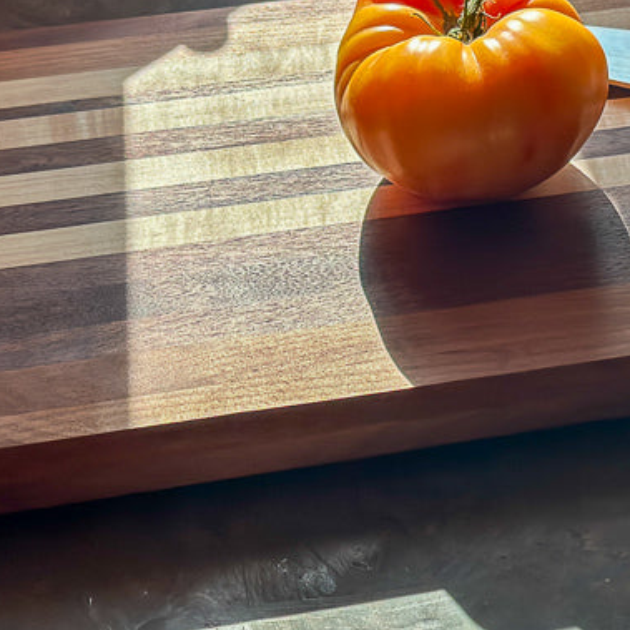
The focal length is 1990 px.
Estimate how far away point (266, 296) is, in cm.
60.3
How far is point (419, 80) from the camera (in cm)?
58.6
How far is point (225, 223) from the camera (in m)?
0.626
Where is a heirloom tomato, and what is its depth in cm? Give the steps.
Position in the image: (466, 75)
Endpoints: (336, 55), (602, 102)
Size in pixels = √((602 - 336)² + (102 - 55)²) = 270 px
True size ≈ 8.1 cm
Distance = focal length × true size / size in pixels = 1990 × 8.1 / 270 = 59.7 cm
